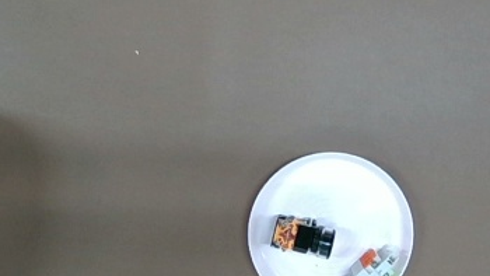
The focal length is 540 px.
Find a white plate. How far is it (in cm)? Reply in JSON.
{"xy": [336, 188], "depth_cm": 61.4}
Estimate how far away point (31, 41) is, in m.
0.61
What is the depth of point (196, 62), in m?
0.61
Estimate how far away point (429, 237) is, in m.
0.62
